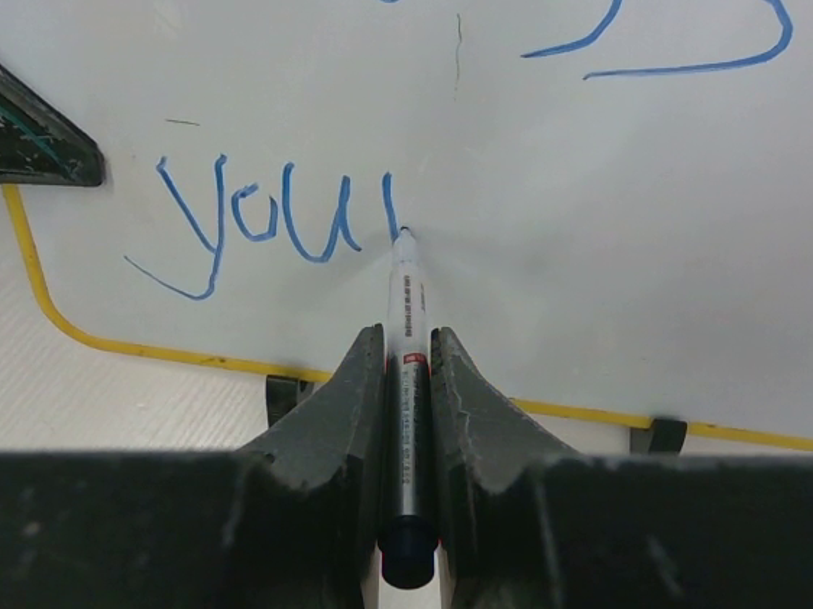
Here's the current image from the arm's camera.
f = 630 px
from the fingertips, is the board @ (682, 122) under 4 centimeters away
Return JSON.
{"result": false}
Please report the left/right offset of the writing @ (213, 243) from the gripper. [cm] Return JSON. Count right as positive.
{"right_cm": -7.2}
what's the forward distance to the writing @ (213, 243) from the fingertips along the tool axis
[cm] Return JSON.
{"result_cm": 6.9}
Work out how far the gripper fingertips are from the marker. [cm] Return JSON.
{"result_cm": 5.8}
